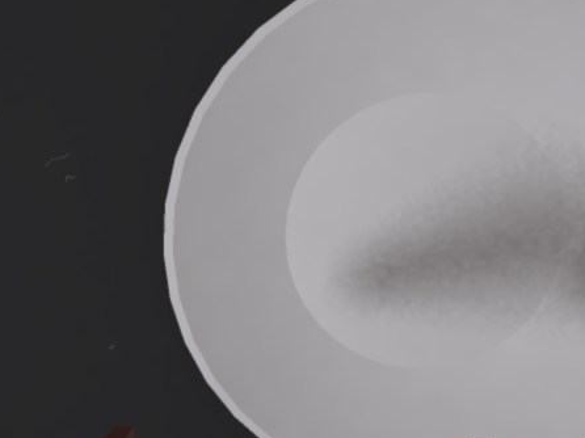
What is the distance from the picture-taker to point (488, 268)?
0.203 meters

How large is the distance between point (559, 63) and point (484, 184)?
1.84 inches

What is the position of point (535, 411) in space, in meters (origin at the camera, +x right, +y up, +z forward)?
(0.090, -0.071, 0.200)

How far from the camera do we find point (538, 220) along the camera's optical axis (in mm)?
200

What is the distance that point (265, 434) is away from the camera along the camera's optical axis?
0.192 m

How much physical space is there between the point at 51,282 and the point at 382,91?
14.1 cm

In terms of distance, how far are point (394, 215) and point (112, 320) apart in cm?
11.4

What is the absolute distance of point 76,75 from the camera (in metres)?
0.196

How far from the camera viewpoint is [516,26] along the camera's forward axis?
0.177m

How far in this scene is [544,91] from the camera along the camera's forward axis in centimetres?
18.7

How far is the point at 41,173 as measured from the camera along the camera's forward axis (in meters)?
0.202

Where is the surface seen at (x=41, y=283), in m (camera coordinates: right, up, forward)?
(-0.095, -0.025, 0.209)

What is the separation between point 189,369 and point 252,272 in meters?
0.050

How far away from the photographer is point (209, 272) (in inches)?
7.44

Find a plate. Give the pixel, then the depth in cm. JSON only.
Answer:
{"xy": [438, 222], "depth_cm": 20.0}
